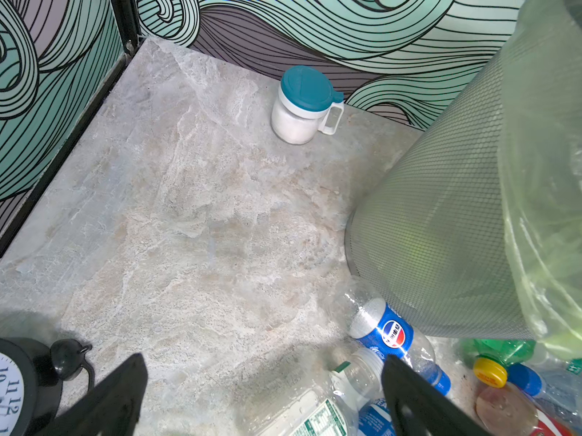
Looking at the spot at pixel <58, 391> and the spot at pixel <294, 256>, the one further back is the spot at pixel <294, 256>.
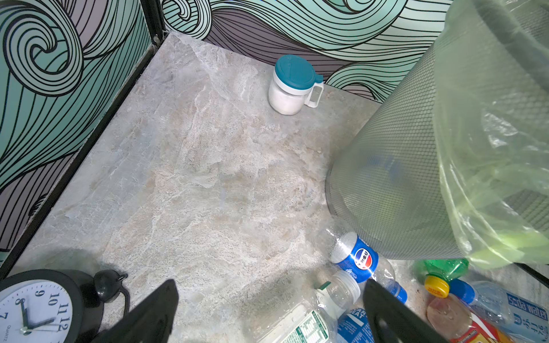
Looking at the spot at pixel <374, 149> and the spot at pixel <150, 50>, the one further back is the spot at pixel <150, 50>.
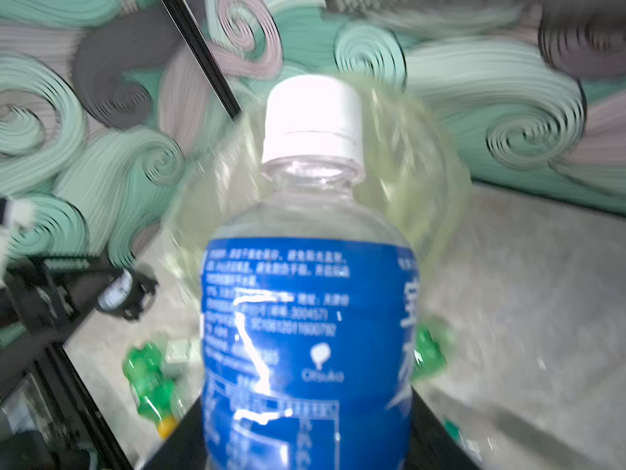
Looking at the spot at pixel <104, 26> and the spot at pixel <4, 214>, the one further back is the spot at pixel <104, 26>.
